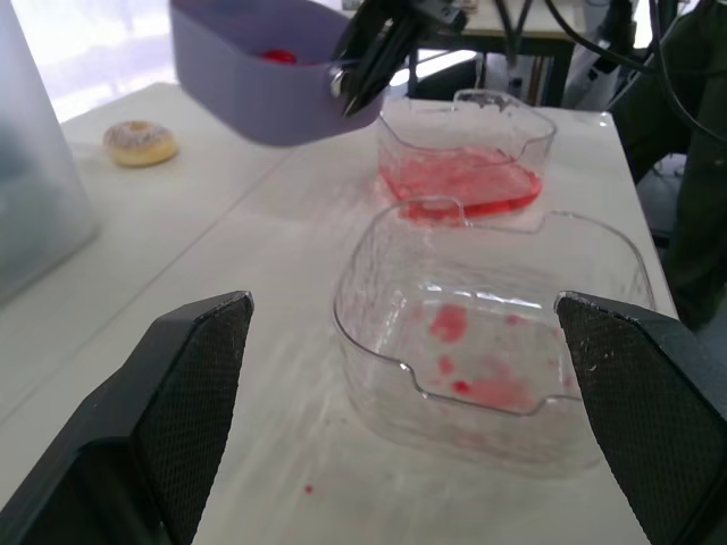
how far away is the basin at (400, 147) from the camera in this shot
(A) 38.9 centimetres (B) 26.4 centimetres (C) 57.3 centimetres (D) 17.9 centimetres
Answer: (A) 38.9 centimetres
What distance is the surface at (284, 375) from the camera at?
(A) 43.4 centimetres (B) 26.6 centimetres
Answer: (B) 26.6 centimetres
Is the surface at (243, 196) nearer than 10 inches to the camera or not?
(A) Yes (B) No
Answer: (B) No
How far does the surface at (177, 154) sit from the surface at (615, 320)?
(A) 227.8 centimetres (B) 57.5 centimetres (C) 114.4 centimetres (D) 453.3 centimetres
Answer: (B) 57.5 centimetres
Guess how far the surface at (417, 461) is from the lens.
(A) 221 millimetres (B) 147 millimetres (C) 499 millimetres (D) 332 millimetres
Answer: (A) 221 millimetres
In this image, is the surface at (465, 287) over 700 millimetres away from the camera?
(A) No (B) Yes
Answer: (A) No
